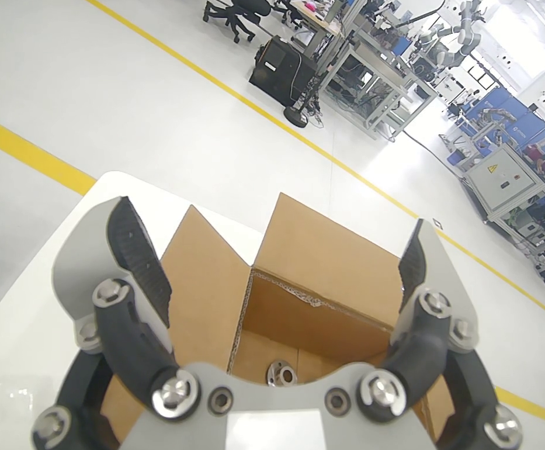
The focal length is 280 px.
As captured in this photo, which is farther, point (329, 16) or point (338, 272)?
point (329, 16)

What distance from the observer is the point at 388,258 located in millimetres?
473

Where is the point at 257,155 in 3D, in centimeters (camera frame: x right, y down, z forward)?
(-11.1, -51.2, 203.4)

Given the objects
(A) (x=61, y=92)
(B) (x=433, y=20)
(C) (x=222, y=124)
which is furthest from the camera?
(B) (x=433, y=20)

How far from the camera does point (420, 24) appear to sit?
14.611 feet

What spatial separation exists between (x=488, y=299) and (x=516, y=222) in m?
2.255

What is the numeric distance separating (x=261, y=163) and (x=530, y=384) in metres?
2.849

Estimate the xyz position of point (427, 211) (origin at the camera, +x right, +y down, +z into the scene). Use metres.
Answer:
(1.782, -0.155, 3.095)

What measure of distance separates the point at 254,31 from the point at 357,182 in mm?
2478

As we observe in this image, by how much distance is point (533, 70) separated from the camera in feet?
17.713

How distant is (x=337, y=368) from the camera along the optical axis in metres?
0.538

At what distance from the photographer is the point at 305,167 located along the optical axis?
7.499ft

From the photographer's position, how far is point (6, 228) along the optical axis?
1.008 metres

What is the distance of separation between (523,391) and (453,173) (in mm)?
3658

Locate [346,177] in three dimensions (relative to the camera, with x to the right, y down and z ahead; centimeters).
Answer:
(68.6, -44.5, 256.3)

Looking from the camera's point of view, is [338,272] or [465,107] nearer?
[338,272]

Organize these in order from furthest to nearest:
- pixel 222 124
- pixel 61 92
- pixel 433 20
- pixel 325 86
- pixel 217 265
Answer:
1. pixel 433 20
2. pixel 325 86
3. pixel 222 124
4. pixel 61 92
5. pixel 217 265

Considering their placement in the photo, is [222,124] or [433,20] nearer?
[222,124]

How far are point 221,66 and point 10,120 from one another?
5.911 feet

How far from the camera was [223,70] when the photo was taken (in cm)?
250.6

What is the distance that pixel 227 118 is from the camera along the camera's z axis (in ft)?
6.905

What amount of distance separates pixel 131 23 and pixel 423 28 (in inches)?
175.65

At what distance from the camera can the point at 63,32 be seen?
1.710 m
